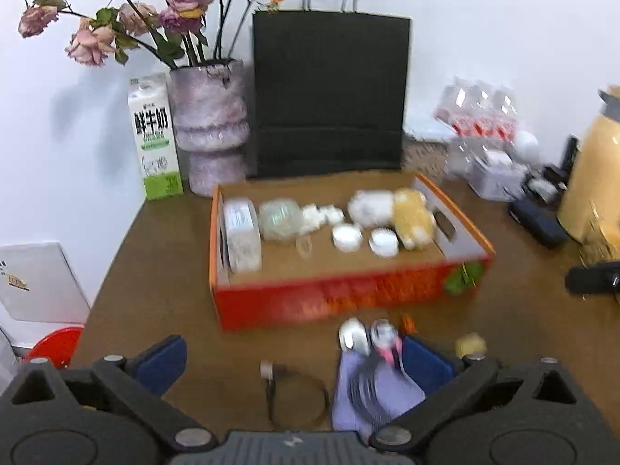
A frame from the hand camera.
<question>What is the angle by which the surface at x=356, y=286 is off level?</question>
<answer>87°.</answer>
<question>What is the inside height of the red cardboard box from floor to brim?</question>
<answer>6.8 centimeters.</answer>
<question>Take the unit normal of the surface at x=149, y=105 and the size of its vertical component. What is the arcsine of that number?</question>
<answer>5°.</answer>
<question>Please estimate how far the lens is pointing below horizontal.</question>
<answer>35°.</answer>
